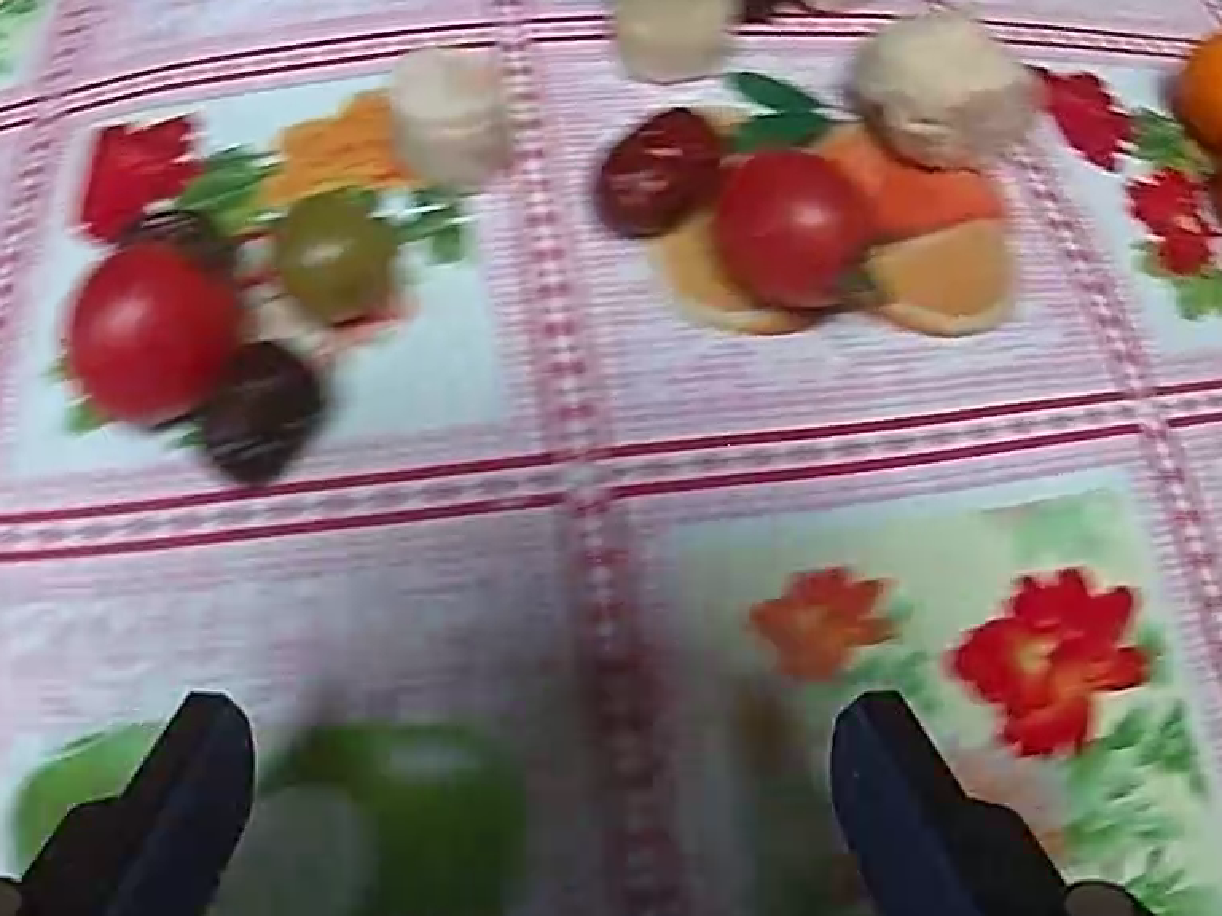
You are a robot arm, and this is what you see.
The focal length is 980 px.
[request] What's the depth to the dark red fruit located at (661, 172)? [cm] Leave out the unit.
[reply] 18.6
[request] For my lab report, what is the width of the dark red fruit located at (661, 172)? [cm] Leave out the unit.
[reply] 2.1
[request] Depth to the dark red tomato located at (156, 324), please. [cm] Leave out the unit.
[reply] 15.7
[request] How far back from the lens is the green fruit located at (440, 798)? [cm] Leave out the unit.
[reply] 14.4
